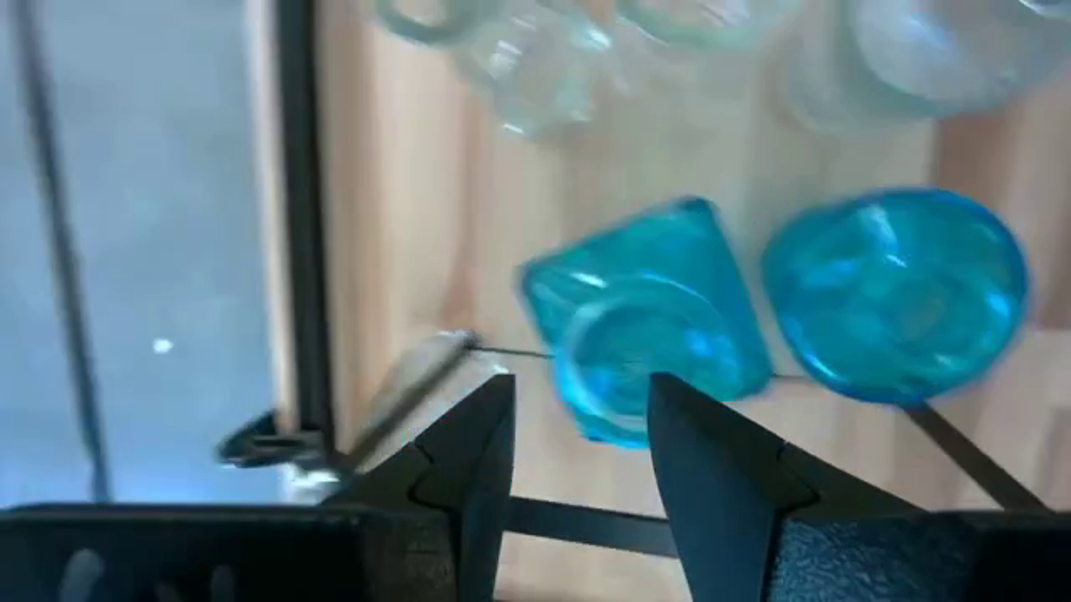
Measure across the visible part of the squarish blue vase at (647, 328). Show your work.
Physical size ~ 6.2 cm
Opposite edges: (553, 366), (745, 289)
Apparent size = sqrt((745 - 553)**2 + (366 - 289)**2) = 207 px
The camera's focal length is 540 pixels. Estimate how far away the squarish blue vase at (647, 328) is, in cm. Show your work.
Depth = focal length * physical size / apparent size = 540 * 6.2 / 207 = 16.2 cm
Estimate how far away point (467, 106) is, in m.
0.30
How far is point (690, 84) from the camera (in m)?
0.23
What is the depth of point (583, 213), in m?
0.26
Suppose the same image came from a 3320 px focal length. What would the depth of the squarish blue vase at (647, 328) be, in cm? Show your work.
Depth = focal length * physical size / apparent size = 3320 * 6.2 / 207 = 99.4 cm
